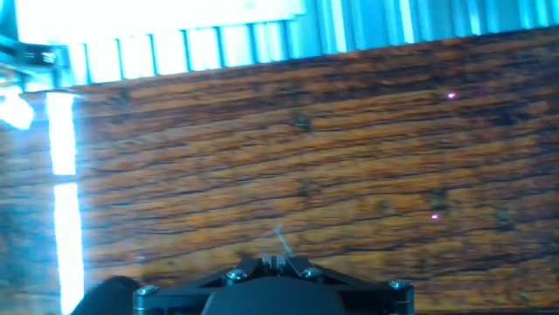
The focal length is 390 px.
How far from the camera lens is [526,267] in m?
0.46

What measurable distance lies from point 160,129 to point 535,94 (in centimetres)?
44.3

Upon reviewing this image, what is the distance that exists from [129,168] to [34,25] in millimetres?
205

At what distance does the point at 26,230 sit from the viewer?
0.47m

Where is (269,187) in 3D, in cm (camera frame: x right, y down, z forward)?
(-1.5, 4.0, 46.5)

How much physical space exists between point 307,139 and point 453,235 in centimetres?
20.4

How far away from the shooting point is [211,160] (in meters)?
0.47

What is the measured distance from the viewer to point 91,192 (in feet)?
1.53

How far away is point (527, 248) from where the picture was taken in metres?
0.46

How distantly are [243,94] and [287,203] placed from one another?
140mm

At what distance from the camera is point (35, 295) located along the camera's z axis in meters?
0.47

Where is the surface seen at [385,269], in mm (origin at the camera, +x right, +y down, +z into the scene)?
(121, 135, 461)

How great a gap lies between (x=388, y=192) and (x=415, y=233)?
0.183ft

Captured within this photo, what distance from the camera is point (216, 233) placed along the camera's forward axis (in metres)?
0.47

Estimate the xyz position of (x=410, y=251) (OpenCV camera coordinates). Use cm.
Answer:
(14.9, 11.4, 46.1)

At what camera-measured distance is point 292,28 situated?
1.547 ft

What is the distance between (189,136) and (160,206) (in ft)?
0.29

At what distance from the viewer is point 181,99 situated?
0.47 meters
